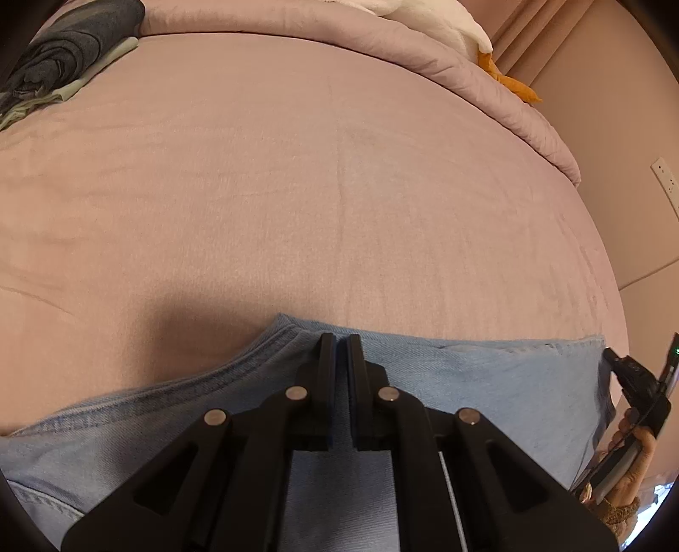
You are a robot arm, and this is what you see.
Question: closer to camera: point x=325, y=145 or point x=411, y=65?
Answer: point x=325, y=145

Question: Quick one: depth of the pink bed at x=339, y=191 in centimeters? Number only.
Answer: 16.2

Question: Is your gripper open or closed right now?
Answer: Almost fully closed.

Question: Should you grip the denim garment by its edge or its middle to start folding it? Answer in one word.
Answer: Edge.

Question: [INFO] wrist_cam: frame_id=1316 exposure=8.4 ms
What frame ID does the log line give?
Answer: Frame ID 1316.

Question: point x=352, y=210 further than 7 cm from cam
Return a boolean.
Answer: True

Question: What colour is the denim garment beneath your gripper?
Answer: The denim garment is light blue.

